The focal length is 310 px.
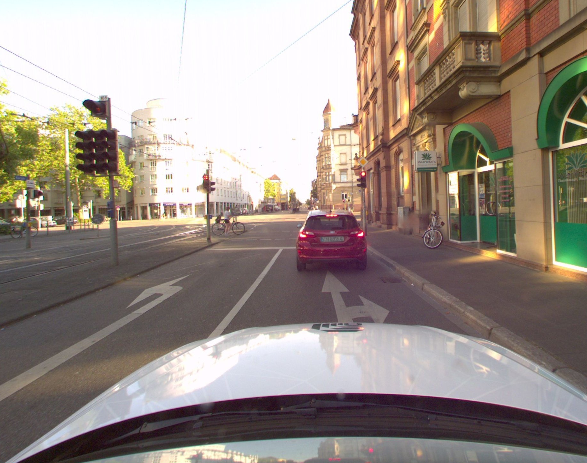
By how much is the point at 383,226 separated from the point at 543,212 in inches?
474

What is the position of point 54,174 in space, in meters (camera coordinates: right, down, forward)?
(-43.30, -10.70, 62.58)

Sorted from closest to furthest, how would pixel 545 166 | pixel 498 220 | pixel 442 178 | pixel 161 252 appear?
pixel 545 166, pixel 498 220, pixel 442 178, pixel 161 252

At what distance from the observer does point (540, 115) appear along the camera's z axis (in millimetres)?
5034

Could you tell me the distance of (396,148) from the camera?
50.2ft

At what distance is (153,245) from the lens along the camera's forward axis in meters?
13.9

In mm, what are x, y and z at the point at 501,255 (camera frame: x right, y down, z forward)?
(4978, 581, 6832)

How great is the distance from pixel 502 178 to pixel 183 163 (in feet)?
226

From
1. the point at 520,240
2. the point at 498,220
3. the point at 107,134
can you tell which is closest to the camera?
the point at 520,240

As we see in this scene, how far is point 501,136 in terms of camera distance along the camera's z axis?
21.6 ft

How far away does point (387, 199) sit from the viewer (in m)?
16.8

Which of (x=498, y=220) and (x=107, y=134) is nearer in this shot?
(x=498, y=220)

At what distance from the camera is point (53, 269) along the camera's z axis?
9.06m

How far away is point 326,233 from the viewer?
704 centimetres

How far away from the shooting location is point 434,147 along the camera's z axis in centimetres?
1056

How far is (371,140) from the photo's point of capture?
19.9 meters

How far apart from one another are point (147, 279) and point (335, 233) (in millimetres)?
4234

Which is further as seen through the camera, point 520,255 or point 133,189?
point 133,189

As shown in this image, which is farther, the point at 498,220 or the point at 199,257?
the point at 199,257

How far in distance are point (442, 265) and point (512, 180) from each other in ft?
8.05

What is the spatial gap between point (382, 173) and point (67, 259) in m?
14.5

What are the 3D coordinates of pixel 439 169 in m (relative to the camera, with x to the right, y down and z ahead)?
(5.08, -2.10, 9.96)

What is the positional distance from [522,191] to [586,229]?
1.54 meters
